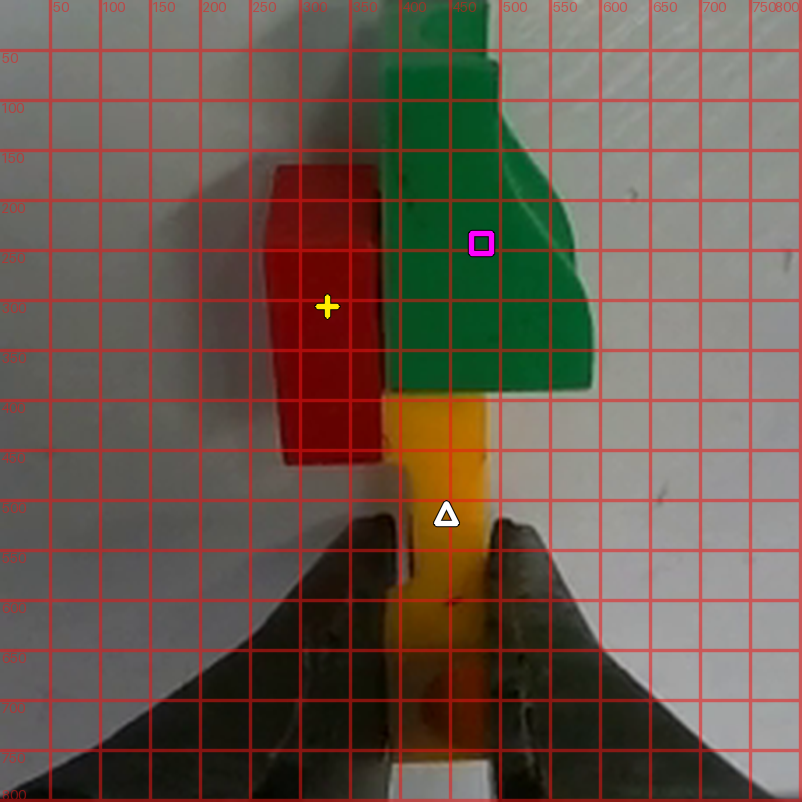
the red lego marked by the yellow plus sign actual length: 2.8 centimetres
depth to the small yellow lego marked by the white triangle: 13.2 centimetres
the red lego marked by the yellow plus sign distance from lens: 11.9 centimetres
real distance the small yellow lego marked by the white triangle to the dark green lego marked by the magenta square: 2.9 centimetres
